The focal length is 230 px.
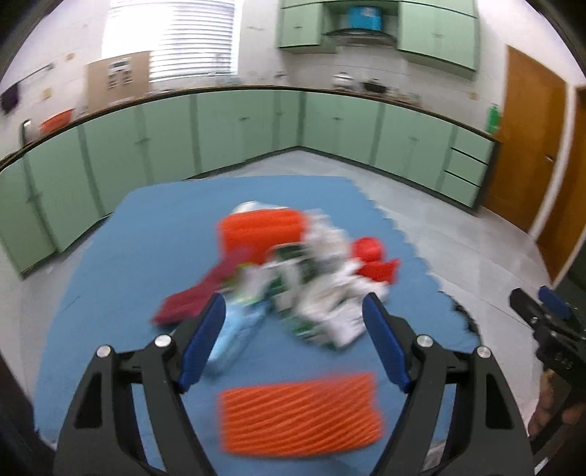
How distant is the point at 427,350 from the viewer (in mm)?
64

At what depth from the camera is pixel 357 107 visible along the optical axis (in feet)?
6.27

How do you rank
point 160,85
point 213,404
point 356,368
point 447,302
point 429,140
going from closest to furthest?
point 213,404, point 356,368, point 447,302, point 160,85, point 429,140

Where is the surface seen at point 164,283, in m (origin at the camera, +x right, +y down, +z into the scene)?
(-0.172, 0.057, 0.258)

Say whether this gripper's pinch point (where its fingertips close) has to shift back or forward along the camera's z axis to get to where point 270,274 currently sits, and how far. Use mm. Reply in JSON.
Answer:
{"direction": "forward", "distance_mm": 97}

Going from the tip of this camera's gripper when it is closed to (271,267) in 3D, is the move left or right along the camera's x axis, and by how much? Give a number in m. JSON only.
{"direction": "left", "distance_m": 0.024}

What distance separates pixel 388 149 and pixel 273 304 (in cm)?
216.0

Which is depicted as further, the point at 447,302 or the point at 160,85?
the point at 160,85

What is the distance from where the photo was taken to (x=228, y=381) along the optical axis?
17.3 centimetres

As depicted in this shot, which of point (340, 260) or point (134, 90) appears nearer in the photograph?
point (340, 260)

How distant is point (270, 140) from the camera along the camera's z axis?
2175mm

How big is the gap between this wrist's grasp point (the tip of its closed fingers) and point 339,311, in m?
0.10

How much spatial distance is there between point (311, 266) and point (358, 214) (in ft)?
0.68

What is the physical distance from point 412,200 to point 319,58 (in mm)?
2297

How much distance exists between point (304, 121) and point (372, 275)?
2.58 m

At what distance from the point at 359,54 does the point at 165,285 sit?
304.3 centimetres

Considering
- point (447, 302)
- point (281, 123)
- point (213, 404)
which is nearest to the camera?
point (213, 404)

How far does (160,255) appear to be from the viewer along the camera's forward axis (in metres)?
0.30

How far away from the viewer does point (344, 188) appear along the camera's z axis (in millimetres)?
500

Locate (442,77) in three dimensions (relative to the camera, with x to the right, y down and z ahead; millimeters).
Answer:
(1586, -1756, 1533)

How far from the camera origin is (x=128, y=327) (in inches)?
7.76

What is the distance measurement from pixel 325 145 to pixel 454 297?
2.05 metres

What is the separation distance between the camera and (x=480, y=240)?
1327 mm

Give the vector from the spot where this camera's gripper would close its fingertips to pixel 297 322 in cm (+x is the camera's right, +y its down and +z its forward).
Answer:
(0.3, 5.0, 9.1)

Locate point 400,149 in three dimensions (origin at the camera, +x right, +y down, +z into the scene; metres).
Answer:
(1.003, -0.865, 1.861)

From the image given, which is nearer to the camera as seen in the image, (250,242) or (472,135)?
(250,242)

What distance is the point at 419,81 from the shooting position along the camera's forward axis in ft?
5.71
